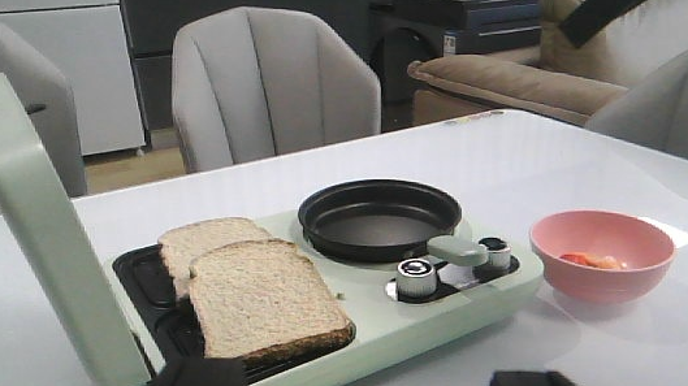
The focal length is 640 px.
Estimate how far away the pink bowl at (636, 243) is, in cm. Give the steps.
Actual size ≈ 12.1 cm
Opposite edges: (540, 256), (673, 256)
Size in the image = 673 − 540 = 133 px
Distance from the camera = focal length × actual size ÷ size in the image = 640 × 12.1 ÷ 133 = 58.2 cm
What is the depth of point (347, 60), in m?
1.444
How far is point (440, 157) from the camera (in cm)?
100.6
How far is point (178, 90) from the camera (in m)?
1.312
